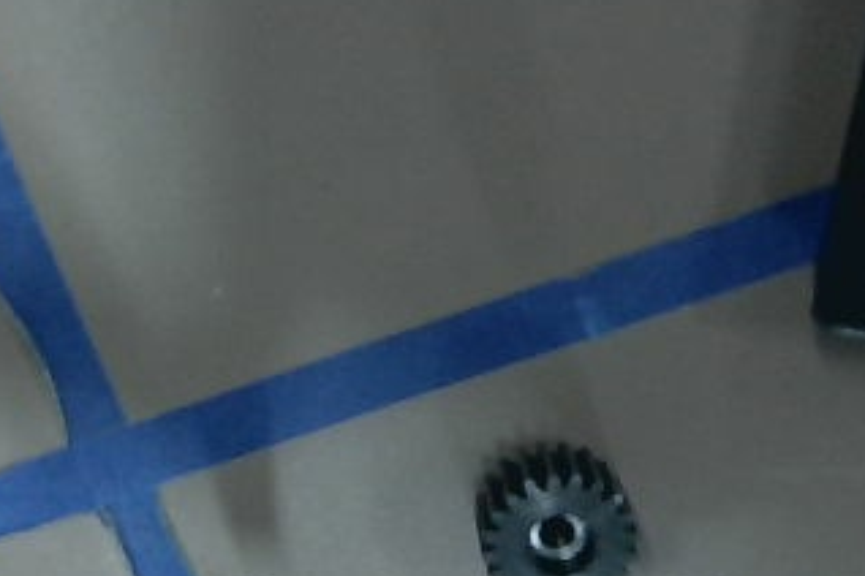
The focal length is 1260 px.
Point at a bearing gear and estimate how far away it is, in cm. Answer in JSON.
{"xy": [558, 533], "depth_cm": 17.5}
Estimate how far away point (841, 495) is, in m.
0.181
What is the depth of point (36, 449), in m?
0.180
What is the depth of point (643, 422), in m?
0.179
